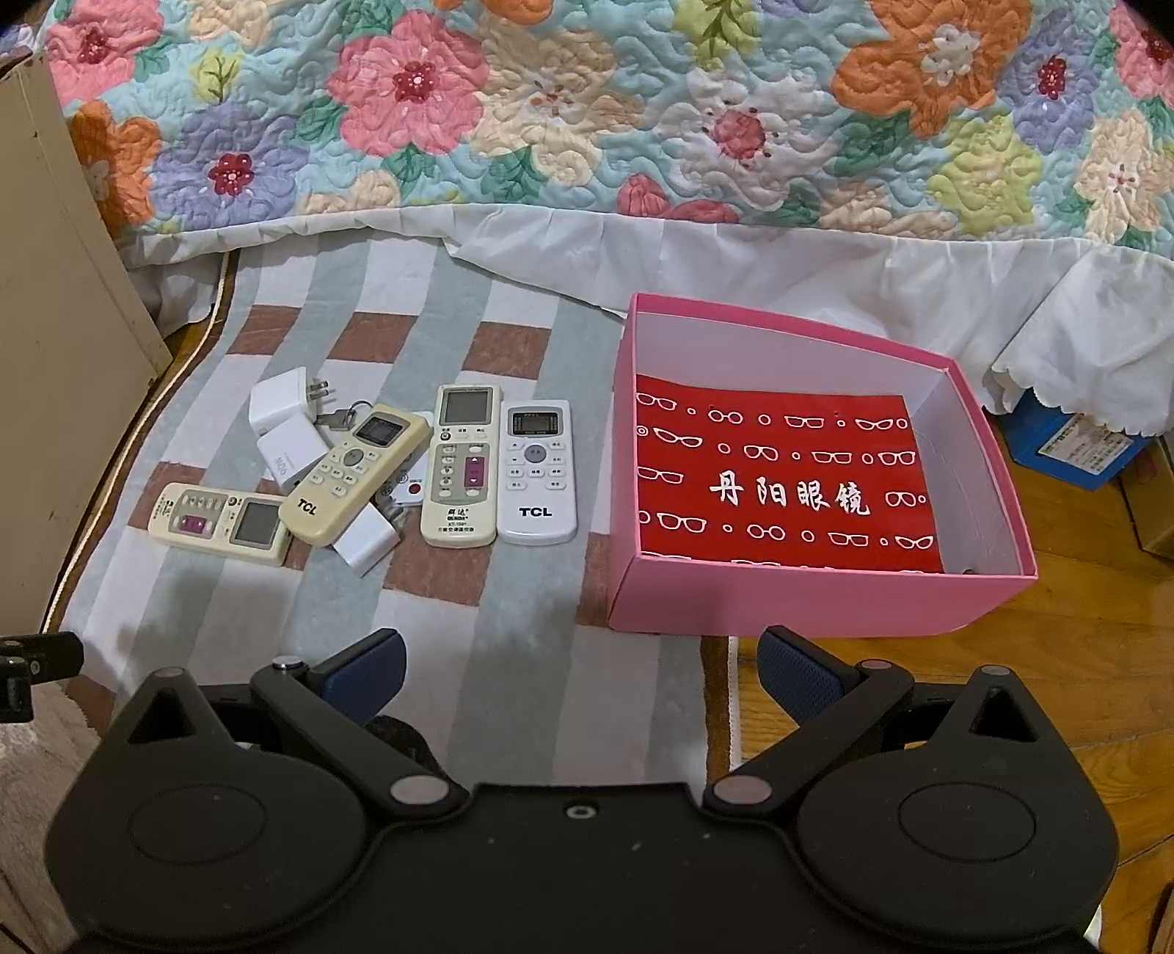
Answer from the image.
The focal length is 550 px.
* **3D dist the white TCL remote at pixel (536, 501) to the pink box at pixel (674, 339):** 15.8 centimetres
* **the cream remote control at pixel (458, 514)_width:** 5.1 centimetres
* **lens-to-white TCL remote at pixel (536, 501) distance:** 38.3 centimetres
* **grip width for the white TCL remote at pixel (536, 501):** 5.3 centimetres
